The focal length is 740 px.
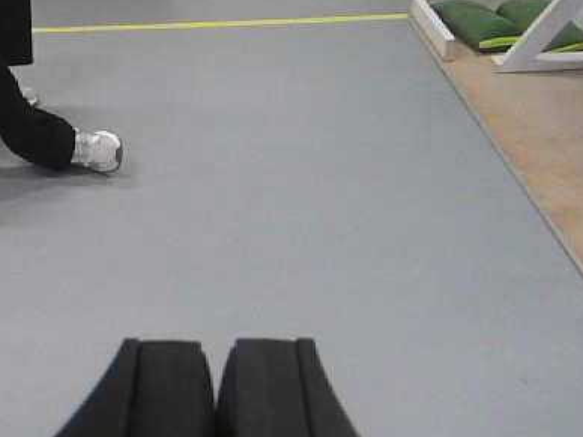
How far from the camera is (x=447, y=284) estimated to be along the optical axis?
1.581 metres

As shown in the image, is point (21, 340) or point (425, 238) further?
point (425, 238)

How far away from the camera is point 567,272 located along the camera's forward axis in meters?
1.623

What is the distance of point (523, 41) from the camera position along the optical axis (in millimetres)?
2447

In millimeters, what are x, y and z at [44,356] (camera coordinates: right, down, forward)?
(-465, 261, 1377)

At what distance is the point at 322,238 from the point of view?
1720 millimetres

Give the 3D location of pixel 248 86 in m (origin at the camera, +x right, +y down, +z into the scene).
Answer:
(-0.143, -0.442, 2.473)

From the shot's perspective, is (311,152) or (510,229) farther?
(311,152)

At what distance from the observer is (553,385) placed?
4.412ft

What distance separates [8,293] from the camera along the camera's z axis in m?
1.532

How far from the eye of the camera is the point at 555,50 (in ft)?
8.446

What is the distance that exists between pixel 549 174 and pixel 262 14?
1583mm

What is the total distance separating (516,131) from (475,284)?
716 mm

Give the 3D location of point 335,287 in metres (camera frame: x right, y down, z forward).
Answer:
(0.091, 0.144, 1.567)

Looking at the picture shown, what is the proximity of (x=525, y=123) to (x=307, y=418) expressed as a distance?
217.7 centimetres

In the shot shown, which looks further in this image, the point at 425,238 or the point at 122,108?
the point at 122,108

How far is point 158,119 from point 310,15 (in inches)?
43.33

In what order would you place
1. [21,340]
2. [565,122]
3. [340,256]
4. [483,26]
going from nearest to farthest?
[21,340] → [340,256] → [565,122] → [483,26]

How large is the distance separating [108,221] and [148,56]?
3.733 feet

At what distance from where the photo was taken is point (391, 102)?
2343mm

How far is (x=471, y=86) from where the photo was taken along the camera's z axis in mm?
2401

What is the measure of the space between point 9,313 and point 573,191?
132.7cm

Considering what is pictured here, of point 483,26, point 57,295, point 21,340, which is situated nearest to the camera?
point 21,340
